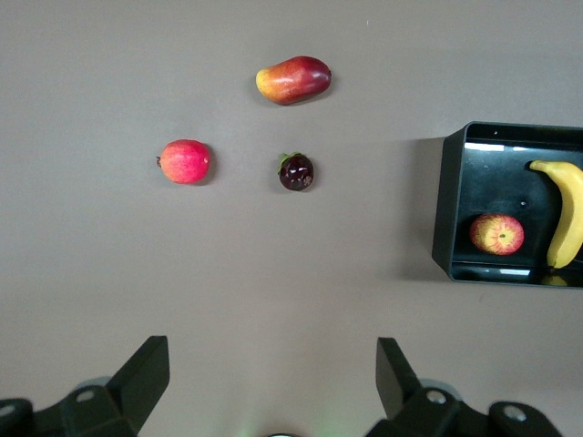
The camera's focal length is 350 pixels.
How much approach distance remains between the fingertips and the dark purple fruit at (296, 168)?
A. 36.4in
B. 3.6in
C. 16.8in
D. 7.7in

C

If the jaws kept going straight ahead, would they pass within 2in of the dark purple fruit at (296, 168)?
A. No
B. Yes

A

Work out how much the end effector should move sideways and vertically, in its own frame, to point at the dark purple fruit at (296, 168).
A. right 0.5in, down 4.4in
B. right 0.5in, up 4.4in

B

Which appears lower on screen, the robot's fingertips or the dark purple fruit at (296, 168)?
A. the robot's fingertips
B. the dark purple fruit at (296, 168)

A

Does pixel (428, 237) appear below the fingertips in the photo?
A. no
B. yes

A

